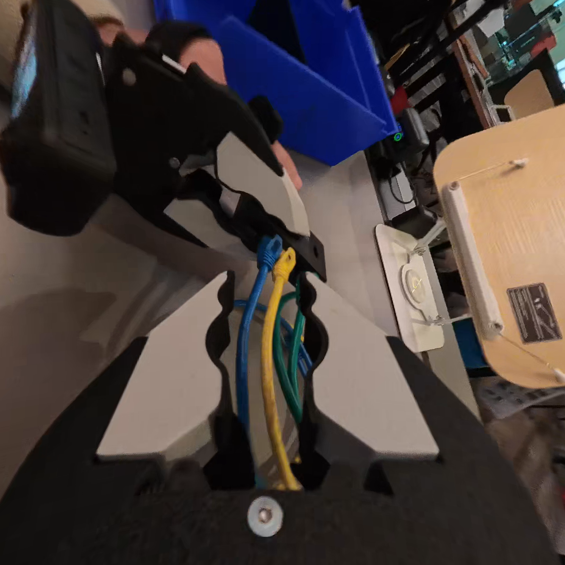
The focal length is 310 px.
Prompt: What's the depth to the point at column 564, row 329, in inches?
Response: Somewhere near 15 in.

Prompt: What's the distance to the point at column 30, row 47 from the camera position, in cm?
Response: 12 cm, roughly.

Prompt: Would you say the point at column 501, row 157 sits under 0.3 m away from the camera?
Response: No.

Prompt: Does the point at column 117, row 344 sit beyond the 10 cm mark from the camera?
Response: Yes.

